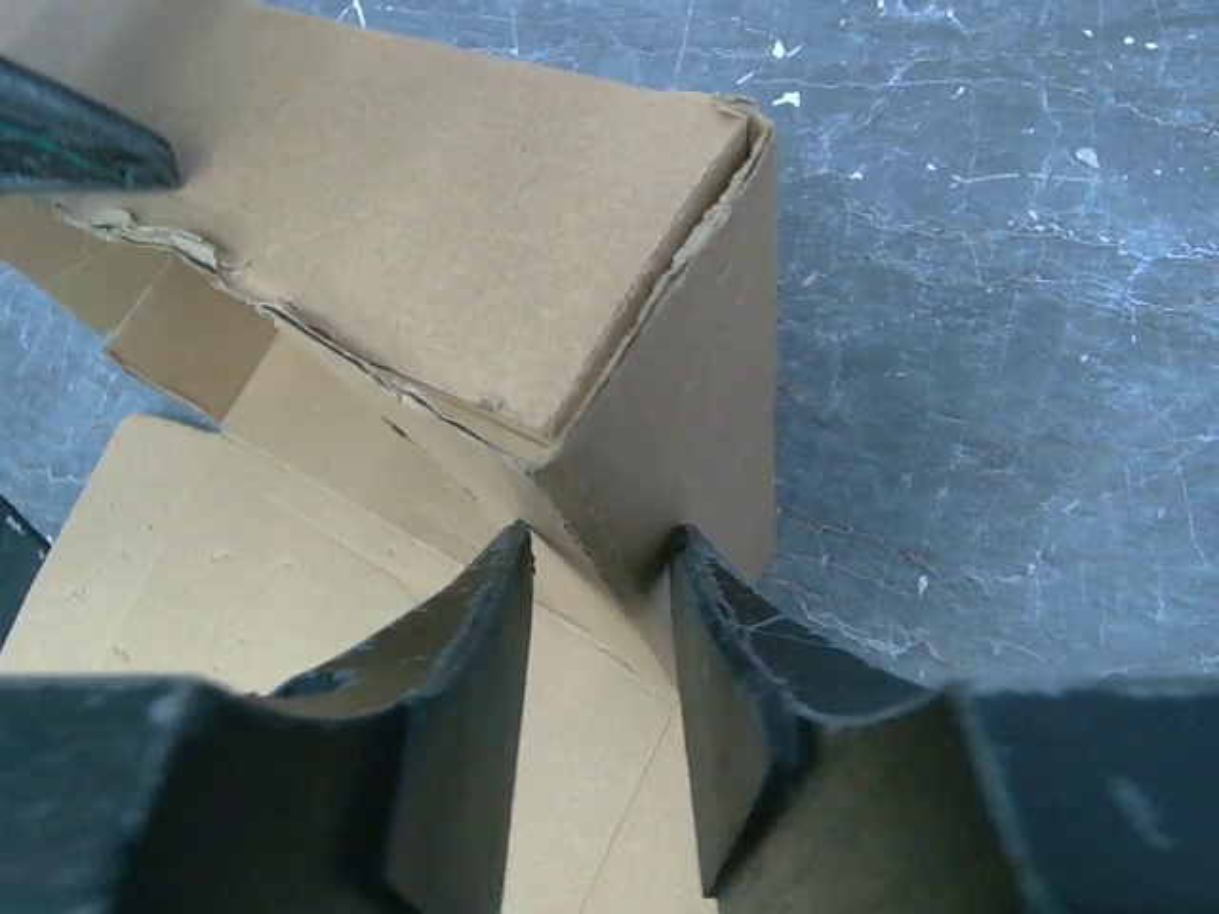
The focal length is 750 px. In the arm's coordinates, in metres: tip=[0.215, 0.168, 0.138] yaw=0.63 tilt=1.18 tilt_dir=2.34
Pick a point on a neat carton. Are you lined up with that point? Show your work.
Neat carton: at (459, 286)
Where the gripper would land if it went straight down: (600, 543)
Error right in the picture ≈ -0.002 m
Error up in the picture ≈ 0.030 m
Picture right, in the arm's axes = (cos(yaw), sin(yaw)) = (cos(0.63), sin(0.63)) = (0.808, 0.589)
Picture up, in the arm's axes = (-sin(yaw), cos(yaw)) = (-0.589, 0.808)
Move = error right * picture right + error up * picture up = -0.002 * (0.808, 0.589) + 0.030 * (-0.589, 0.808) = (-0.019, 0.023) m
Target = tip + move = (0.215, 0.168) + (-0.019, 0.023) = (0.196, 0.191) m
Length of the move = sqrt((-0.019)^2 + 0.023^2) = 0.030 m
Lined up (within 0.02 m)? 0.030 >= 0.02, so no
